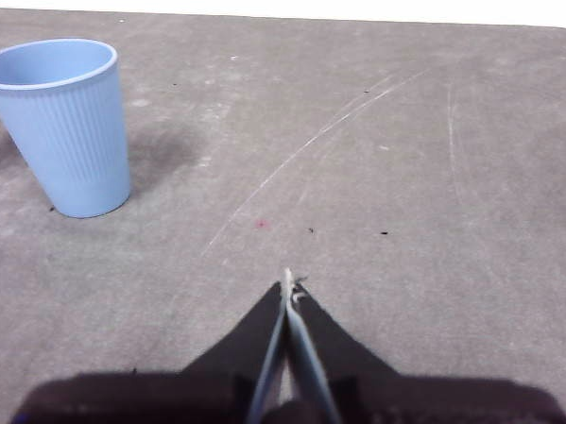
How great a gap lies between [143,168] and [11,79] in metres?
0.12

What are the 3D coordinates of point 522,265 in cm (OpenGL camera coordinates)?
(15.7, -3.5, -27.9)

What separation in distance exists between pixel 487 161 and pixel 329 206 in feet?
0.51

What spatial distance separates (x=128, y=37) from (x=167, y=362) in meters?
0.54

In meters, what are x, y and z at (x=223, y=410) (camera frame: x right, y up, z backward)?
(-0.007, -0.024, -0.053)

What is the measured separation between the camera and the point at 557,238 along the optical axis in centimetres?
29.9

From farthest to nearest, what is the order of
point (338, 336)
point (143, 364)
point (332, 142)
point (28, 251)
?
point (332, 142) → point (28, 251) → point (143, 364) → point (338, 336)

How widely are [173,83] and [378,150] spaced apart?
258mm

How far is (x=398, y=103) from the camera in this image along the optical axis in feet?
1.51

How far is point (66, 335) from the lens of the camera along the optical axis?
0.24m

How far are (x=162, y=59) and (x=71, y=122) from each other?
33.5 centimetres

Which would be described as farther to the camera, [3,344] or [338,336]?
[3,344]

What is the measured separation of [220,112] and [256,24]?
30.1 centimetres

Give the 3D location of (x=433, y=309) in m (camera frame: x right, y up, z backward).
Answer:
(0.089, -0.058, -0.253)

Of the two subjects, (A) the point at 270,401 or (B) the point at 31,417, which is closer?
(B) the point at 31,417

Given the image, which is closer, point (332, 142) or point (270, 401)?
point (270, 401)

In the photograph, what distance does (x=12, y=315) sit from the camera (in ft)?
0.82

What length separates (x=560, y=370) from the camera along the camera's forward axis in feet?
0.73

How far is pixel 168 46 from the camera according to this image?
0.59 m

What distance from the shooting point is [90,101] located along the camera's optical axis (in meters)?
0.25

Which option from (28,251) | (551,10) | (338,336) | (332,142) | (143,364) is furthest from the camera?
(551,10)

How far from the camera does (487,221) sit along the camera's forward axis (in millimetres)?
312

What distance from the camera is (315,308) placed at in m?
0.11
